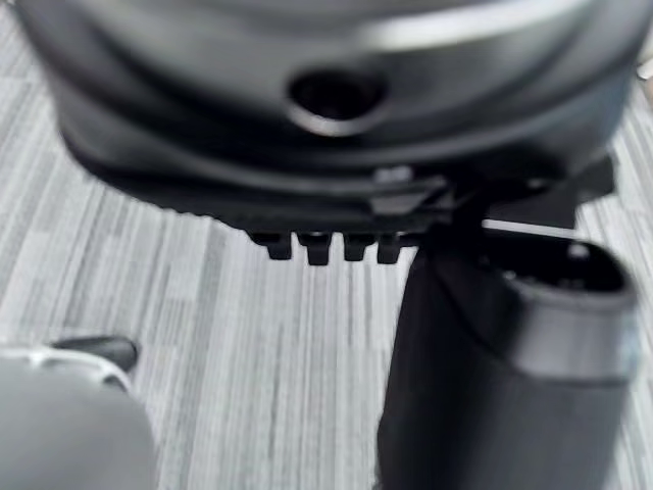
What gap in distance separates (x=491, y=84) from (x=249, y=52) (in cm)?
6.0

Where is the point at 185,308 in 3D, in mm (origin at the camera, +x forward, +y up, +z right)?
(530, -78, -271)

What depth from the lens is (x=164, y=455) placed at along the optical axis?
18.76 inches

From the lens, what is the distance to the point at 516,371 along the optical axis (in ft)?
0.346

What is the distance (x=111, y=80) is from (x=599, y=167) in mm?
152

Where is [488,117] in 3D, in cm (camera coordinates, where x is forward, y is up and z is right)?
(8.1, 3.9, 3.9)

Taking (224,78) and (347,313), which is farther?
(347,313)

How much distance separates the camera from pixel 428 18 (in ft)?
0.228

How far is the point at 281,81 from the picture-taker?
0.244 ft

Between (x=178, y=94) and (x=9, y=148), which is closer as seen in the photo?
(x=178, y=94)

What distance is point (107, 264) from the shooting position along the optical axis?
1.720 ft

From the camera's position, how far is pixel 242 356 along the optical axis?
0.531 meters

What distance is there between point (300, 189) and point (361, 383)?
0.537 m

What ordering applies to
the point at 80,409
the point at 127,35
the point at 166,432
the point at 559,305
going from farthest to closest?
1. the point at 166,432
2. the point at 80,409
3. the point at 559,305
4. the point at 127,35

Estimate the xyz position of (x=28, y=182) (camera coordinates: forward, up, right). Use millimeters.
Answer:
(528, 146, -551)

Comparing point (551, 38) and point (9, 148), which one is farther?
point (9, 148)

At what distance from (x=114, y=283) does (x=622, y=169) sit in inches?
50.71

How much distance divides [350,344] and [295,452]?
200 millimetres

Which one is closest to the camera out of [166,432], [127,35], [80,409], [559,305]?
[127,35]

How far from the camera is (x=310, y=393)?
0.543 metres

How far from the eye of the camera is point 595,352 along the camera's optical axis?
0.333 feet

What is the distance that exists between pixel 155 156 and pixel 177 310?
512 millimetres

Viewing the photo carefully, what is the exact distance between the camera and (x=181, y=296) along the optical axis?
1.750 ft
